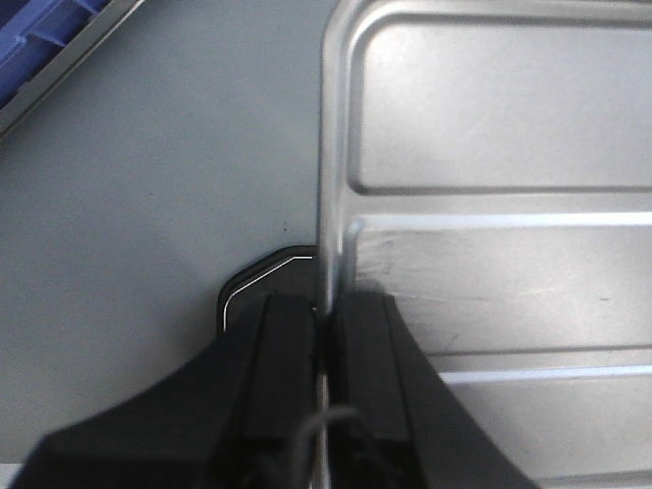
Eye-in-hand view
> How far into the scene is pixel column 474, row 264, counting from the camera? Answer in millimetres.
I'd estimate 142 millimetres.
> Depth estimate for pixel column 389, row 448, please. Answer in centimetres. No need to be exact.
The depth is 6 centimetres.
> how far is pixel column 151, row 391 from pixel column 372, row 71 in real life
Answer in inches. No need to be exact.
About 3 inches apart.
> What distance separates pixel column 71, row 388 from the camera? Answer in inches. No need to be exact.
Around 38 inches.
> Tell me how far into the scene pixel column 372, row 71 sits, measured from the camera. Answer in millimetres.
104 millimetres from the camera.
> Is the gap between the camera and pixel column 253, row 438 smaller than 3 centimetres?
no
